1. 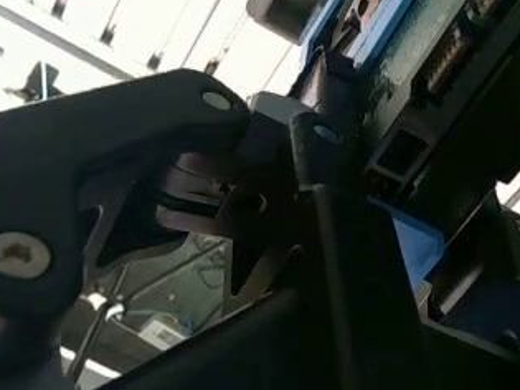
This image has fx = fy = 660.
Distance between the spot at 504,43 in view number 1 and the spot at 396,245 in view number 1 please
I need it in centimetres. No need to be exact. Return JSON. {"value_cm": 4}
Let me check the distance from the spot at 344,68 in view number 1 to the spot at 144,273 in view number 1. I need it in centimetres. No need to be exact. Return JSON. {"value_cm": 139}
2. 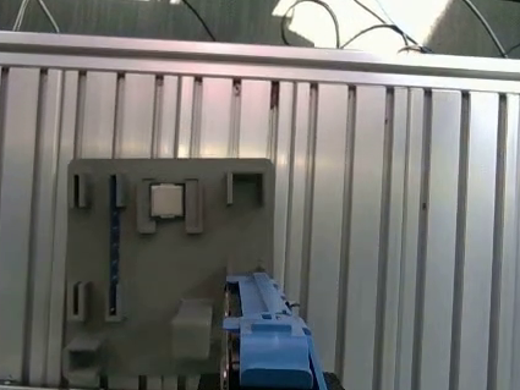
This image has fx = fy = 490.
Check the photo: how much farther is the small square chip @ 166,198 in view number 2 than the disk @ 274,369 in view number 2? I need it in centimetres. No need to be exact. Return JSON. {"value_cm": 36}
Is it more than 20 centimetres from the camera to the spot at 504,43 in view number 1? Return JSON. {"value": false}
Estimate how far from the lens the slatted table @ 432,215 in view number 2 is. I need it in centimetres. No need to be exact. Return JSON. {"value_cm": 51}
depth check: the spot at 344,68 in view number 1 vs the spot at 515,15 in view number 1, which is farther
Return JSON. {"value": "spot at 344,68 in view number 1"}
